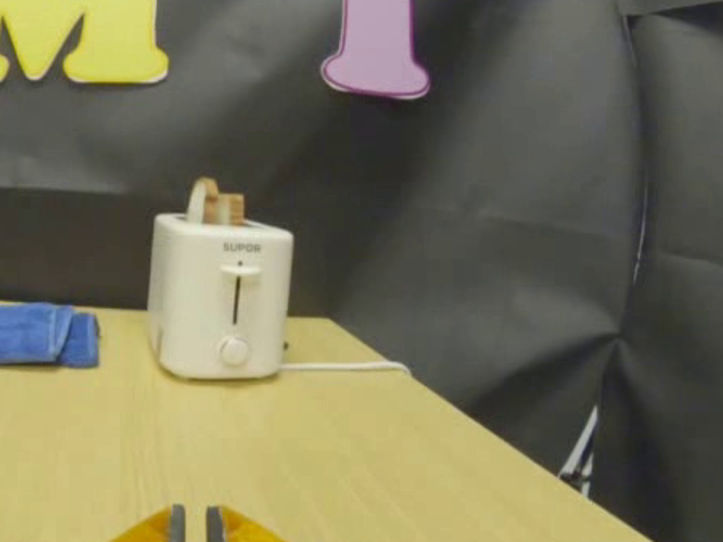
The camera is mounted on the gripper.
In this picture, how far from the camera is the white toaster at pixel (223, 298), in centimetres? approx. 45.7 centimetres
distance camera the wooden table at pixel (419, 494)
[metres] approx. 0.314 metres
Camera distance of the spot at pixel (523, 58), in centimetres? approx. 65.4 centimetres
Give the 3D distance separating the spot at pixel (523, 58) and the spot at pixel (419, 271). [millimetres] approx. 370 millimetres
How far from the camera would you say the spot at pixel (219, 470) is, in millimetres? approx. 304 millimetres
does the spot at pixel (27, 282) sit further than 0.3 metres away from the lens yes
